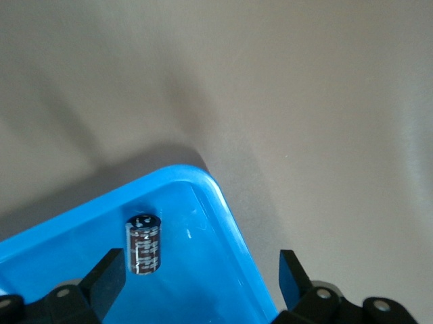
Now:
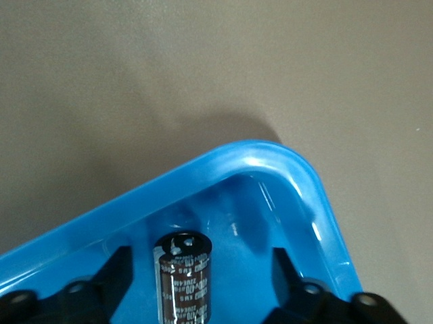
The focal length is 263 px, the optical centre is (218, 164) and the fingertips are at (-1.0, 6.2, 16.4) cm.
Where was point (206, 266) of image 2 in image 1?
[157, 233]
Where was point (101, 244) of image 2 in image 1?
[91, 221]
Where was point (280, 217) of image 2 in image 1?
[204, 208]
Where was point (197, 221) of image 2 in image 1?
[153, 208]
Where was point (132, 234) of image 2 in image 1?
[111, 216]
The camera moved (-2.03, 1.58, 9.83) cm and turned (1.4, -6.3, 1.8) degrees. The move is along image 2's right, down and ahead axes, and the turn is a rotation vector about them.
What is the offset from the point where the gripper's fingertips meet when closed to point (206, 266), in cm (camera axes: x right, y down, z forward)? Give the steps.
Same point in image 1: (157, 233)
Lens distortion: small
With the camera's turn undone = (157, 233) rotated by (-1.4, 6.3, -1.8) degrees = (189, 240)
Disparity in y = 240 - 266 = -26 px
Pixels from centre = 240 - 164 = 76 px
Depth = (focal length · move down - pixels from centre · move ahead) / disparity = (263 · 1.58 - 76 · 9.83) / (-26) = (415.54 - 747.08) / (-26) = -331.54 / (-26) = 12.8 cm
Right of the camera = (x - centre x) · depth / focal length = (206 - 218) · 12.8 / 263 = -0.6 cm
Down from the camera = (y - centre y) · depth / focal length = (266 - 164) · 12.8 / 263 = 5.0 cm
Offset = (right, down, depth) - fingertips = (-0.6, 5.0, 12.8) - (-1.0, 6.2, 16.4) = (0.4, -1.2, -3.6) cm
Between the fingers? maybe
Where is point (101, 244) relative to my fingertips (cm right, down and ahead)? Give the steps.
Same point in image 1: (91, 221)
Lens distortion: small
With the camera's turn undone = (91, 221) rotated by (-1.4, 6.3, -1.8) degrees = (126, 228)
Disparity in x = 126 - 101 = 25 px
Pixels from centre = 126 - 218 = -92 px
Depth = (focal length · move right - pixels from centre · move ahead) / disparity = (263 · (-2.03) - (-92) · 9.83) / 25 = (-533.89 - (-904.36)) / 25 = 370.47 / 25 = 14.8 cm
Right of the camera = (x - centre x) · depth / focal length = (101 - 218) · 14.8 / 263 = -6.6 cm
Down from the camera = (y - centre y) · depth / focal length = (244 - 164) · 14.8 / 263 = 4.5 cm
Offset = (right, down, depth) - fingertips = (-6.6, 4.5, 14.8) - (-1.0, 6.2, 16.4) = (-5.6, -1.7, -1.6) cm
Between the fingers? no
